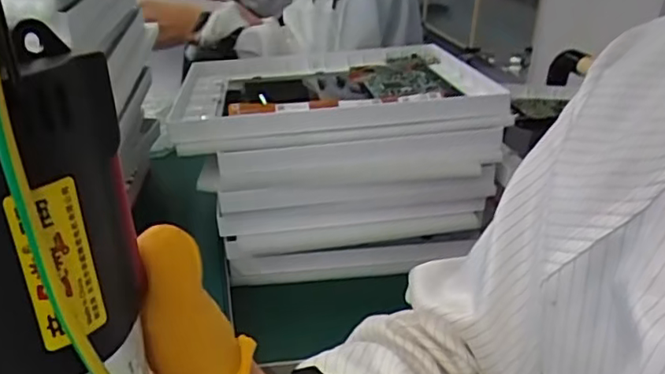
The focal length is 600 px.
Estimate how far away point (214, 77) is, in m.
0.551
